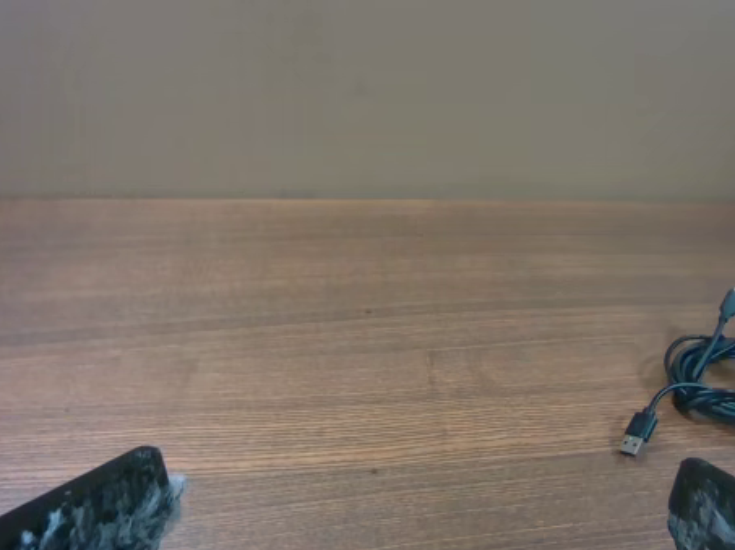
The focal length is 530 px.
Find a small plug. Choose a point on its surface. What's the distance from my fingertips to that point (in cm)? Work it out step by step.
Where the fingertips would meet: at (422, 479), depth ≈ 9.5 cm
Small plug: at (644, 421), depth ≈ 33.0 cm
Ahead = object depth − fingertip depth = 33.0 − 9.5 = 23.5 cm
Right of the fingertips ≈ 13.8 cm
Down from the fingertips ≈ 4.7 cm
Straight-line distance = √(ahead² + right² + down²) = √(23.5² + 13.8² + 4.7²) = 27.7 cm
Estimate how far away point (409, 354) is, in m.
0.39
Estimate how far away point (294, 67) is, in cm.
54.7
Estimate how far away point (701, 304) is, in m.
0.48
